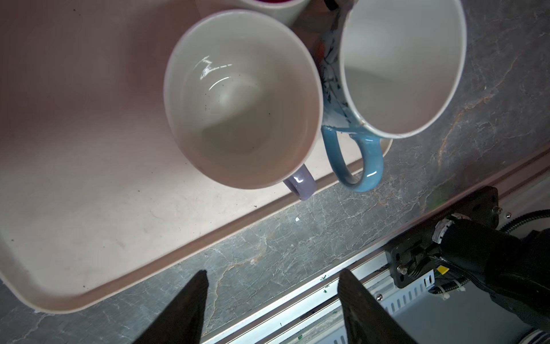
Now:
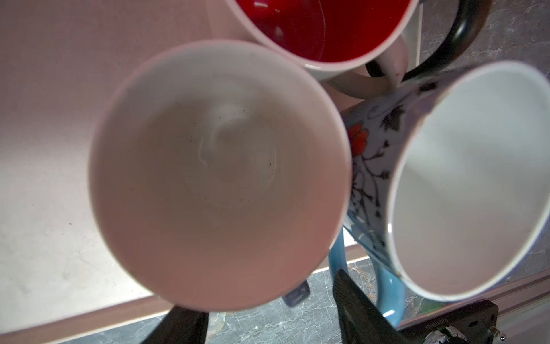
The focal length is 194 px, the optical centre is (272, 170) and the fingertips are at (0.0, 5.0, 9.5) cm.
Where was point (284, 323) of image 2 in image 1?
[313, 238]
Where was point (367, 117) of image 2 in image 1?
[323, 32]
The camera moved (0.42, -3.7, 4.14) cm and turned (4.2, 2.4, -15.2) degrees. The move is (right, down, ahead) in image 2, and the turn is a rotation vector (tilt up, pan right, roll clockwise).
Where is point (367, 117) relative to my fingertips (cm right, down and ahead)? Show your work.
Match in image 1: (323, 32)
Lens distortion: small, but non-square pixels can throw off triangulation
Depth ~ 7.9 cm
Right of the camera ~ 3.9 cm
Down from the camera ~ -2.0 cm
Offset = (right, down, depth) - fingertips = (3.9, -2.0, 7.9) - (0.0, 5.0, 9.5) = (3.9, -7.0, -1.6) cm
Between the fingers? no
